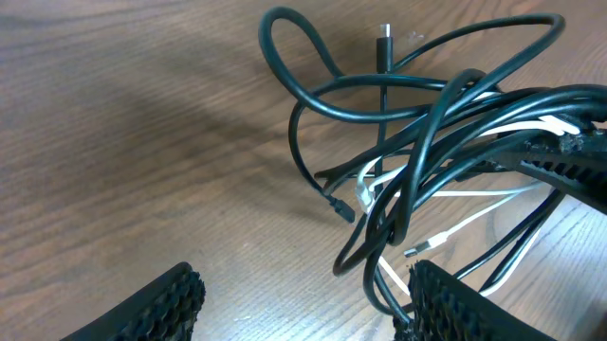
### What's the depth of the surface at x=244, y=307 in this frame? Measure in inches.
Roughly 10.3in.

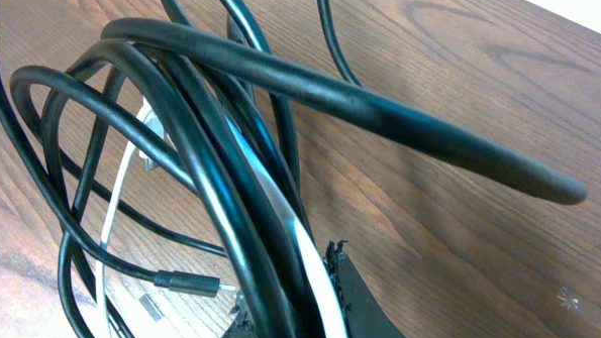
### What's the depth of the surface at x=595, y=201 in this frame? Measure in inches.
Roughly 11.2in.

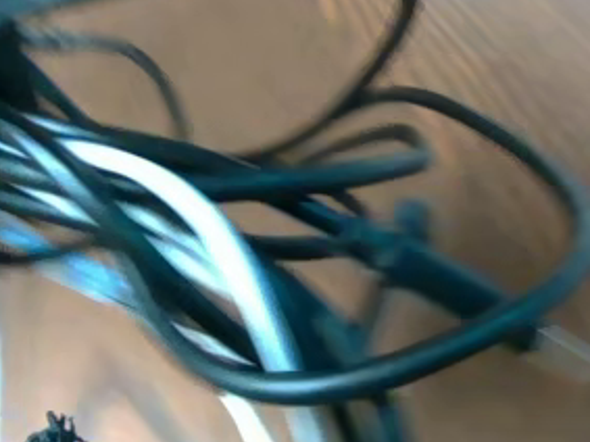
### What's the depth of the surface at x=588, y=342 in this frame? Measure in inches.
Roughly 12.3in.

